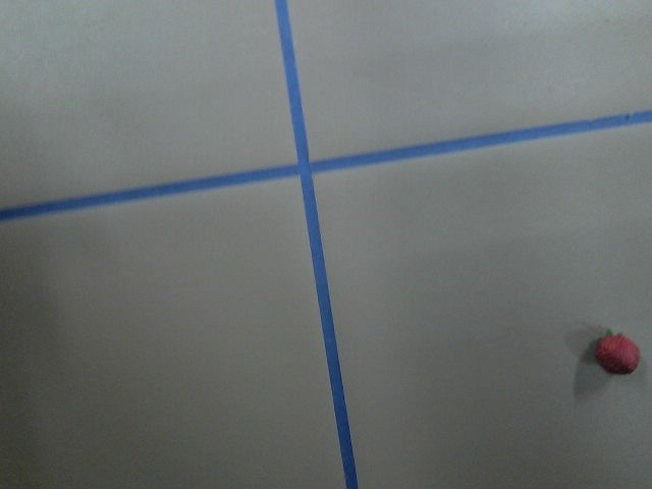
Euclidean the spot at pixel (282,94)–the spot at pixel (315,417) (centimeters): 26
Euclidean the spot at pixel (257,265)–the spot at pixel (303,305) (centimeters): 5
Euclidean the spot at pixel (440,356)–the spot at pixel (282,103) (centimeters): 24
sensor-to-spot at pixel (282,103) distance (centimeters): 38
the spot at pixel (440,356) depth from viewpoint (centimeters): 38
